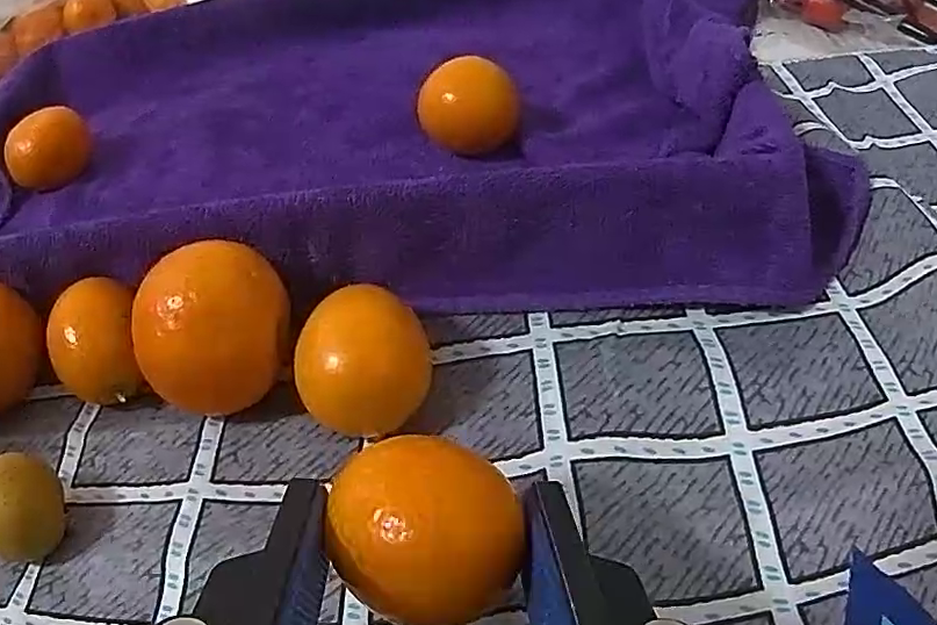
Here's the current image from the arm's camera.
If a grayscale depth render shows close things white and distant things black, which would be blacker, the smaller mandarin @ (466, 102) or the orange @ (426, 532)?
the smaller mandarin
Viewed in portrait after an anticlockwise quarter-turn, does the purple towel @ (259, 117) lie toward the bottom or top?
bottom
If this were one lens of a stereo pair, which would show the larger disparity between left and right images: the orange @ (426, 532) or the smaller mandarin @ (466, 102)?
the orange
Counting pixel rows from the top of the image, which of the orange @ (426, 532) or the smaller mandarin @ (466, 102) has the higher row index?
the orange
